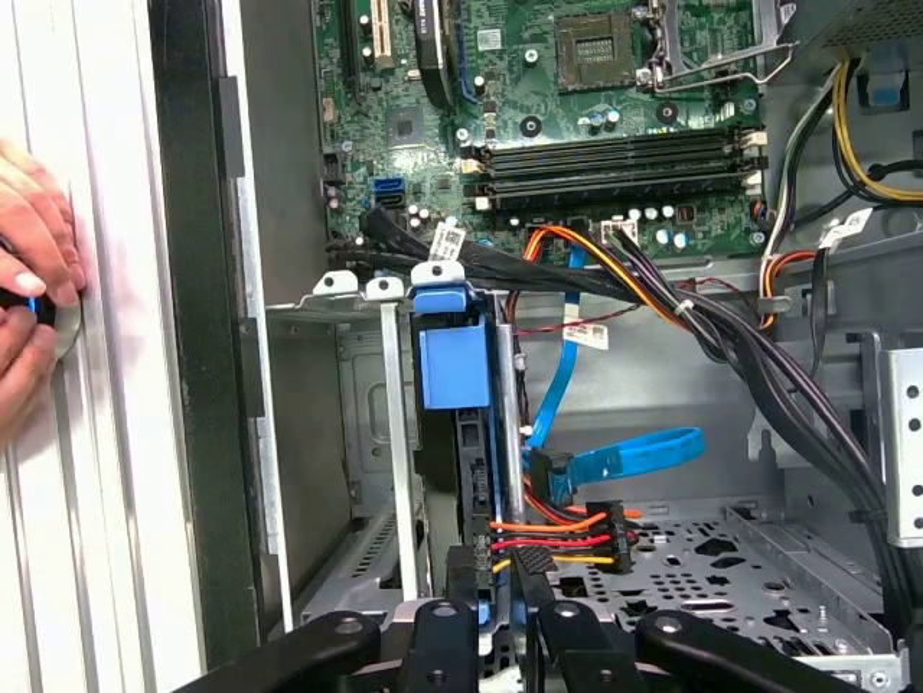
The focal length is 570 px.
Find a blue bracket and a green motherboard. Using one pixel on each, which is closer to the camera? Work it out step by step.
Blue bracket: at (658, 451), depth ≈ 21.1 cm
Green motherboard: at (542, 75), depth ≈ 32.0 cm
Compare the depths: 21.1 < 32.0
Answer: blue bracket
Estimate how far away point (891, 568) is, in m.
0.195
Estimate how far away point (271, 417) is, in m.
0.183
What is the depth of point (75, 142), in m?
0.363
